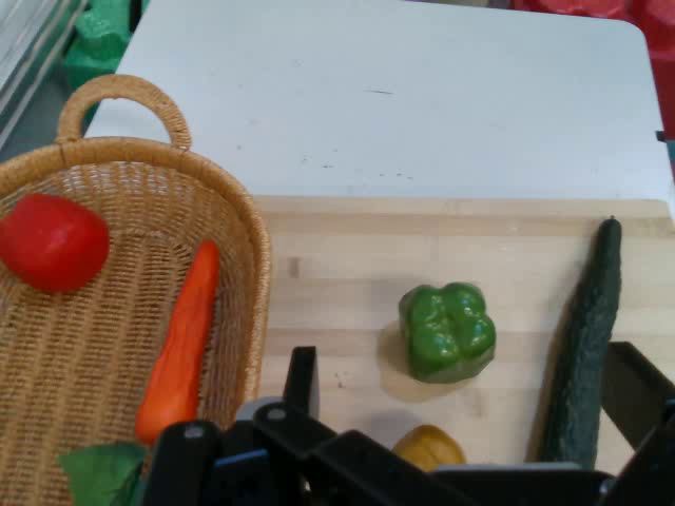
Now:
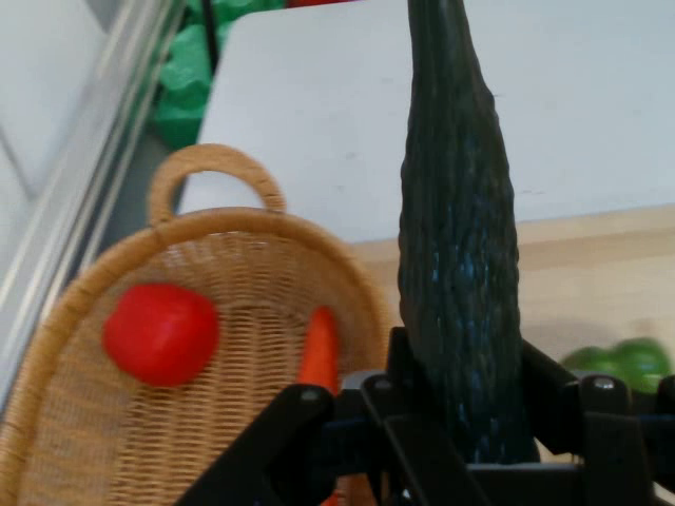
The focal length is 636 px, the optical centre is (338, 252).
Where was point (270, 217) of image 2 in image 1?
[175, 152]
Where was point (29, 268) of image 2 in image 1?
out of view
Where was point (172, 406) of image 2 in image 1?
[50, 313]
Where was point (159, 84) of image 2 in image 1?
[74, 31]
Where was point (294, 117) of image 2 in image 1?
[206, 81]
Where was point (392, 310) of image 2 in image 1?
[273, 251]
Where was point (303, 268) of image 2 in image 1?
[197, 205]
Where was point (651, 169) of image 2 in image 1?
[501, 174]
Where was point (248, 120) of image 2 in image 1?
[161, 76]
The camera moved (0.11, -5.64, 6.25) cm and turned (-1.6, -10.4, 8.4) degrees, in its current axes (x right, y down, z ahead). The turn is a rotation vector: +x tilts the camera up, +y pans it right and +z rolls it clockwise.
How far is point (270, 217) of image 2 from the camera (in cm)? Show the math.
Same point in image 1: (175, 152)
Lens distortion: small
Corrected for the turn = (175, 152) rotated by (1.6, 10.4, -8.4) degrees = (279, 153)
Shift in y = 153 - 217 = -64 px
Pixels from centre = 153 - 252 = -99 px
Depth = (focal length * move down - pixels from centre * move ahead) / shift = (636 * (-5.64) - (-99) * 6.25) / (-64) = (-3587.04 - (-618.75)) / (-64) = -2968.29 / (-64) = 46.4 cm
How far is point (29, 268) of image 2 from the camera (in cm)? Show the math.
Same point in image 1: out of view, so can't triangulate
Depth by eye ~ 59.1 cm
